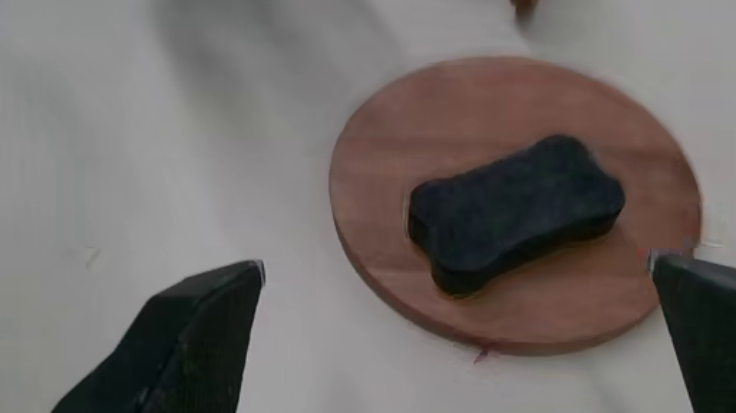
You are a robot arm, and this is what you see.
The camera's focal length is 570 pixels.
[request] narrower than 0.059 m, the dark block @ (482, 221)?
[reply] Yes
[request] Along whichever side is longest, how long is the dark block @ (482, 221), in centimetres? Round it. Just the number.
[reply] 7
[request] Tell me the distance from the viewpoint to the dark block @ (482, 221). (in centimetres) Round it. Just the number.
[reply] 18
